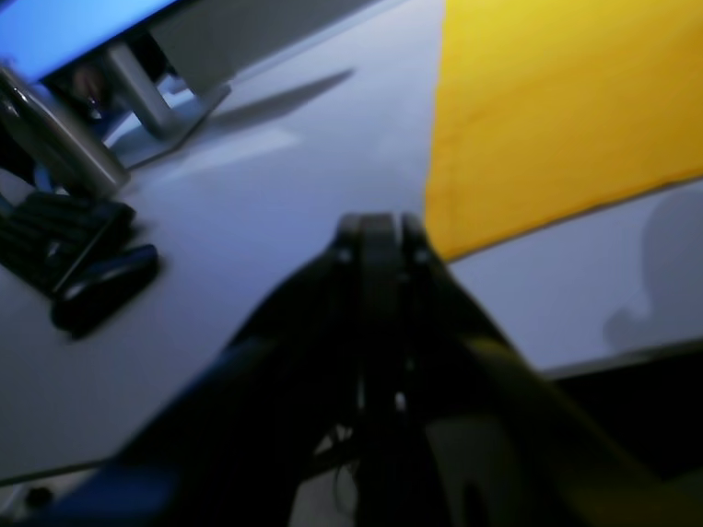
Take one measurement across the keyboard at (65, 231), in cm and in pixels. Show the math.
Physical span ≈ 12.2 cm
Edges: (28, 282), (89, 200)
Apparent span = √((89 − 28)² + (282 − 200)²) = 102 px
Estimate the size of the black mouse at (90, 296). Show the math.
Physical span ≈ 11.0 cm
Edges: (56, 325), (153, 246)
Apparent span = √((153 − 56)² + (325 − 246)²) = 125 px
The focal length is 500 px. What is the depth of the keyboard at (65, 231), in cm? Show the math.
Depth = focal length × physical span ÷ apparent span = 500 × 12.2 ÷ 102 = 59.8 cm
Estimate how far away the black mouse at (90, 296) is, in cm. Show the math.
Depth = focal length × physical span ÷ apparent span = 500 × 11.0 ÷ 125 = 44.0 cm
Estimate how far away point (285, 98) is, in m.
0.715
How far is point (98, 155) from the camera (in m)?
0.747
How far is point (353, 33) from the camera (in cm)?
78.9
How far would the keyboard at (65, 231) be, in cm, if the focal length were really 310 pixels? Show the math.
Depth = focal length × physical span ÷ apparent span = 310 × 12.2 ÷ 102 = 37.1 cm
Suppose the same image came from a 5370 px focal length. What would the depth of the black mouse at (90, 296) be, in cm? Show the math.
Depth = focal length × physical span ÷ apparent span = 5370 × 11.0 ÷ 125 = 472.6 cm
